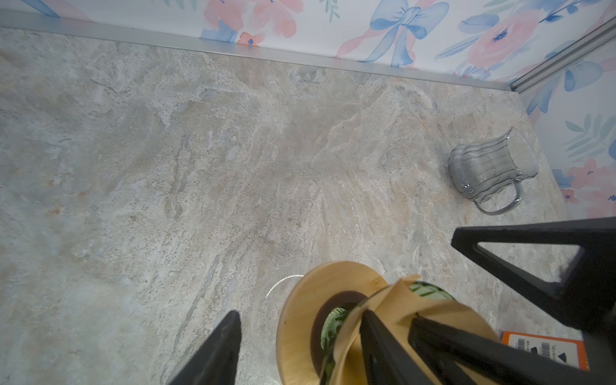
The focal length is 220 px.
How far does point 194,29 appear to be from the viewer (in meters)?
0.317

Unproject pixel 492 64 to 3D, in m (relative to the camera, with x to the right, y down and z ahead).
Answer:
(0.475, -0.311, 0.539)

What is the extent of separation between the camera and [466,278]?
364 mm

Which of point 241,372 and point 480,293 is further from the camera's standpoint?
point 480,293

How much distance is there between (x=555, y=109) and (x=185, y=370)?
3.037 feet

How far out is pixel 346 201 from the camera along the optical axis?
0.323 metres

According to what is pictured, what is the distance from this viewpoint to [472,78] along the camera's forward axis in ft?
1.883

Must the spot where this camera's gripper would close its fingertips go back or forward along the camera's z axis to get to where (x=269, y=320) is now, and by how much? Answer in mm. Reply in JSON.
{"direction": "forward", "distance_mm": 154}

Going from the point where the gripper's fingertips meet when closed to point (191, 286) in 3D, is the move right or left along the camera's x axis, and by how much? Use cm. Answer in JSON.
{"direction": "left", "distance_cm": 11.9}

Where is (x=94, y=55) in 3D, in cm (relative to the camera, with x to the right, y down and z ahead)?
(-24.8, -15.8, 25.7)

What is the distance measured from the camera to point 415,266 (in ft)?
1.102

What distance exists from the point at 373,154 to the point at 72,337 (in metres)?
0.412

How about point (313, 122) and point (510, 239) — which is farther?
point (313, 122)

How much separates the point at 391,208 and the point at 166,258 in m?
0.315

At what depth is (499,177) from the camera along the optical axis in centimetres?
34.8

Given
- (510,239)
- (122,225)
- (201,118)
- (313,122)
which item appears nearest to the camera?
(510,239)

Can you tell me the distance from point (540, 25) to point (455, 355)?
0.695 metres

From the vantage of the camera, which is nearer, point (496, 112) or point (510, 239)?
point (510, 239)

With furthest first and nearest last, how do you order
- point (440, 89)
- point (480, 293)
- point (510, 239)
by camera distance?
point (440, 89) > point (480, 293) > point (510, 239)

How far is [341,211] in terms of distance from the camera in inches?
12.43

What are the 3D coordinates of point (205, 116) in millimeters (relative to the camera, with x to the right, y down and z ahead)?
(-129, -99, 283)

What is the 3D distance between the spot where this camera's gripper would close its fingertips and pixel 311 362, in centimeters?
6.6

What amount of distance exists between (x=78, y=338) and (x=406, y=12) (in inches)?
23.05

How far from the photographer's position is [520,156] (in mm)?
340

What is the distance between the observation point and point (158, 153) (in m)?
0.253

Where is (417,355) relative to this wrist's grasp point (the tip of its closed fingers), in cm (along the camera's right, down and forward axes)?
(5.6, 2.0, 0.9)

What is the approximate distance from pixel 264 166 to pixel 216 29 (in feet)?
0.698
